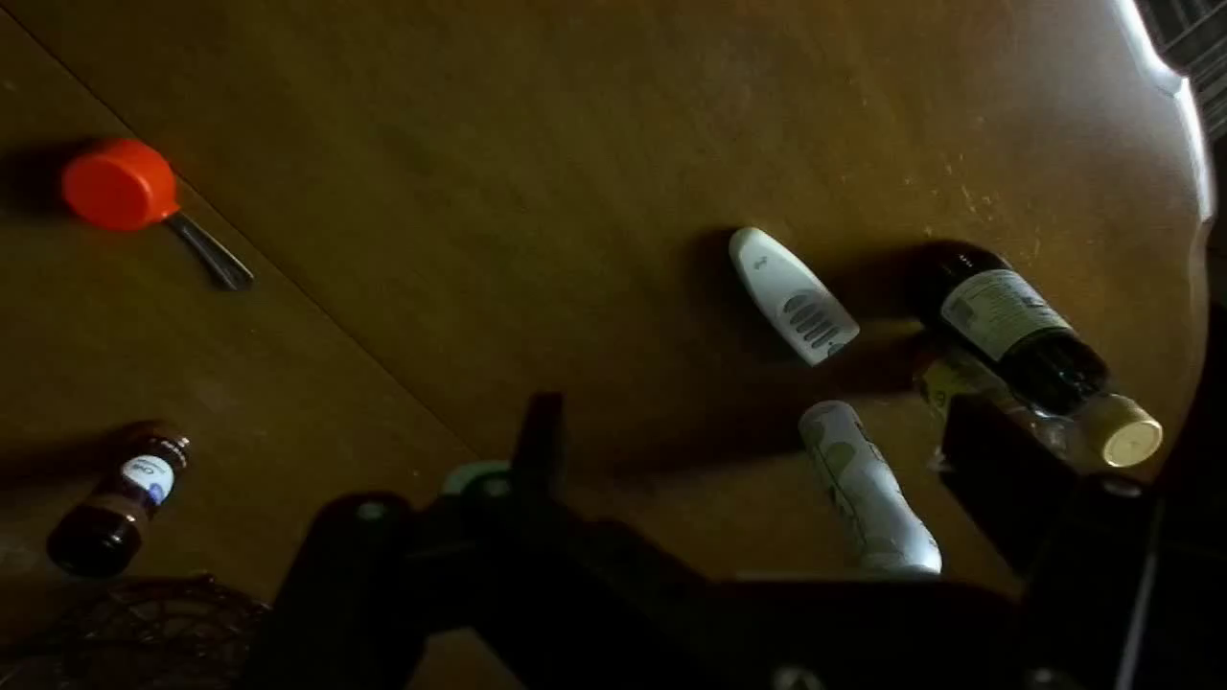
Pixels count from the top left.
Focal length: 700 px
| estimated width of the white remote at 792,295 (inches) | 2 |
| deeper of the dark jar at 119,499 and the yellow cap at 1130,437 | dark jar |
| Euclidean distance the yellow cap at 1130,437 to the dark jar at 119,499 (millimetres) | 627 |
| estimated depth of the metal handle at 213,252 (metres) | 0.49 |
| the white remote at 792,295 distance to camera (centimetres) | 54 |
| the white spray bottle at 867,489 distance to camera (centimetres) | 52 |
